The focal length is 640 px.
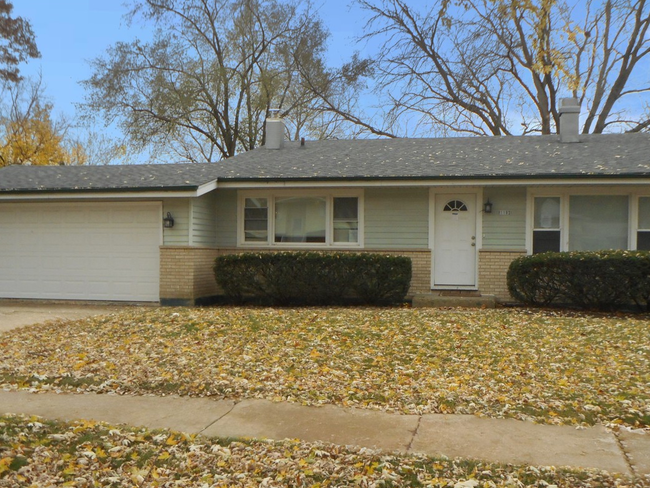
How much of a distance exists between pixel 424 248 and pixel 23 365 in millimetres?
8687

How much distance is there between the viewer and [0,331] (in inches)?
389

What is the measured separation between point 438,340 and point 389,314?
2.40 metres

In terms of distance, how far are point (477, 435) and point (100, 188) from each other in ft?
35.7

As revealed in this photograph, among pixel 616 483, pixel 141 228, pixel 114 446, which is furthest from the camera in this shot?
pixel 141 228

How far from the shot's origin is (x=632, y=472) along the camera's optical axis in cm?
415

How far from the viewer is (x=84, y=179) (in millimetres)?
14953

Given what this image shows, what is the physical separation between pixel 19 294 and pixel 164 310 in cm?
503

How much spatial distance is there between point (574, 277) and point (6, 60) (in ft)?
71.2

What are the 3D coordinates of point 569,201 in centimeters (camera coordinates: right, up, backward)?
(512, 89, -1350)

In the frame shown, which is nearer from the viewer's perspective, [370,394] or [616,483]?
[616,483]

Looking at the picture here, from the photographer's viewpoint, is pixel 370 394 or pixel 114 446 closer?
pixel 114 446

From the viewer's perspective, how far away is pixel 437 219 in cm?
1404

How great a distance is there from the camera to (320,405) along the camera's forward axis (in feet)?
19.2

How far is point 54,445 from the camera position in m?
4.65

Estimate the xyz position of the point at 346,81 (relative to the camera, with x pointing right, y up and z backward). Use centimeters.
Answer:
(91, 684, -2748)

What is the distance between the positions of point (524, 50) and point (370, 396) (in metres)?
17.3

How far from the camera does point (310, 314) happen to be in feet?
36.2

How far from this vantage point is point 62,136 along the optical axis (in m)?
32.1

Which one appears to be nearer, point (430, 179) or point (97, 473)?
point (97, 473)

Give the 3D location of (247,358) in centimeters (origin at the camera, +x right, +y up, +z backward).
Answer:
(-93, -137, -762)

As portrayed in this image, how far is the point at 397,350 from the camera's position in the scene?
8037mm

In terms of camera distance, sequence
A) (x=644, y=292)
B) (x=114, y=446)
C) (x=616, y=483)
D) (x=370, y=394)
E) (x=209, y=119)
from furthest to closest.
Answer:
(x=209, y=119) > (x=644, y=292) > (x=370, y=394) > (x=114, y=446) > (x=616, y=483)
